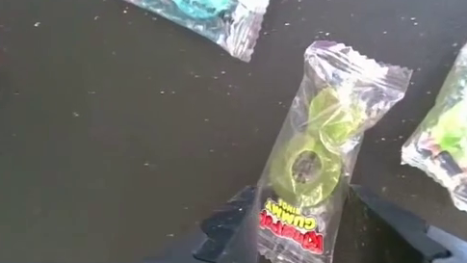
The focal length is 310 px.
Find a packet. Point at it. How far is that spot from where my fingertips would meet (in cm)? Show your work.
Where the fingertips would meet: at (308, 197), depth ≈ 10.9 cm
Packet: at (352, 87), depth ≈ 10.0 cm
Forward = object depth − fingertip depth = 10.0 − 10.9 = -0.9 cm
Right of the fingertips ≈ 1.3 cm
Down from the fingertips ≈ -3.7 cm
Total distance = √(forward² + right² + down²) = √((-0.9)² + 1.3² + (-3.7)²) = 4.0 cm
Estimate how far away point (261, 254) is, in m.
0.116
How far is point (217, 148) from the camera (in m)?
0.123
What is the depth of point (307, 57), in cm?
10.6
